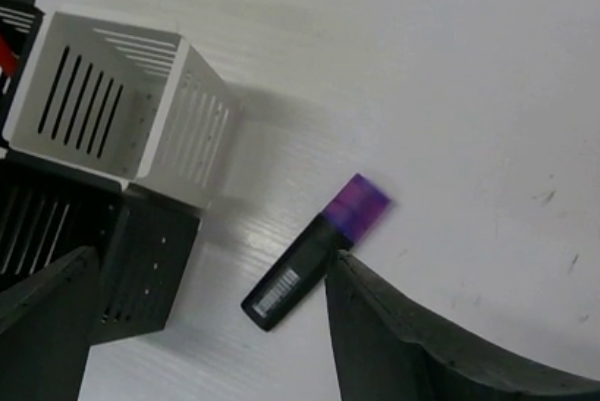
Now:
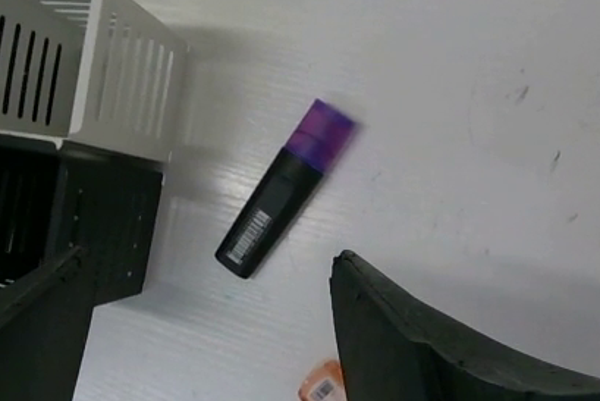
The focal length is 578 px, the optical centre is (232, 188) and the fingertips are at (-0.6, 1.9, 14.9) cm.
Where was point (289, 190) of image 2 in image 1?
[321, 254]
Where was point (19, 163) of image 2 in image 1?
[68, 191]
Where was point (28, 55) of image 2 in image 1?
[94, 93]
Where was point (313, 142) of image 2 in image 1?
[348, 213]
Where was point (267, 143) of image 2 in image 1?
[304, 206]
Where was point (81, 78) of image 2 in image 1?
[155, 129]
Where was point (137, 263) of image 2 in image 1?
[163, 301]
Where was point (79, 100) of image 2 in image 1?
[150, 149]
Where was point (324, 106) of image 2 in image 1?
[364, 181]
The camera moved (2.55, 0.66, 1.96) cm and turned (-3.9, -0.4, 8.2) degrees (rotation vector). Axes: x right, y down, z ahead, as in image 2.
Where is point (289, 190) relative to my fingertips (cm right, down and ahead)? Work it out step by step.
In image 1: (321, 254)
Lens distortion: small
With the camera's turn undone = (321, 254) rotated by (3.9, 0.4, -8.2) degrees = (330, 201)
Parallax in x = 330 − 289 = 41 px
Pixels from centre = 330 − 232 = 98 px
Depth = (focal length × move right − pixels from centre × move ahead) / parallax = (578 × 2.55 − 98 × 1.96) / 41 = (1473.9 − 192.08) / 41 = 1281.82 / 41 = 31.3 cm
Right of the camera = (x − centre x) × depth / focal length = (289 − 232) × 31.3 / 578 = 3.1 cm
Down from the camera = (y − centre y) × depth / focal length = (190 − 188) × 31.3 / 578 = 0.1 cm
From the fingertips = (right, down, depth) − fingertips = (3.1, 0.1, 31.3) − (-0.6, 1.9, 14.9) = (3.7, -1.8, 16.4) cm
Between the fingers? no
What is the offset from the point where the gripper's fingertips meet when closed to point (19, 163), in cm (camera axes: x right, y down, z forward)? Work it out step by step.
In image 1: (68, 191)
Lens distortion: small
With the camera's turn undone = (68, 191) rotated by (3.9, 0.4, -8.2) degrees = (72, 175)
Parallax in x = 72 − 19 = 53 px
Pixels from centre = 72 − 232 = -160 px
Depth = (focal length × move right − pixels from centre × move ahead) / parallax = (578 × 2.55 − (-160) × 1.96) / 53 = (1473.9 − (-313.6)) / 53 = 1787.5 / 53 = 33.7 cm
Right of the camera = (x − centre x) × depth / focal length = (19 − 232) × 33.7 / 578 = -12.4 cm
Down from the camera = (y − centre y) × depth / focal length = (163 − 188) × 33.7 / 578 = -1.5 cm
From the fingertips = (right, down, depth) − fingertips = (-12.4, -1.5, 33.7) − (-0.6, 1.9, 14.9) = (-11.8, -3.4, 18.8) cm
Between the fingers? no
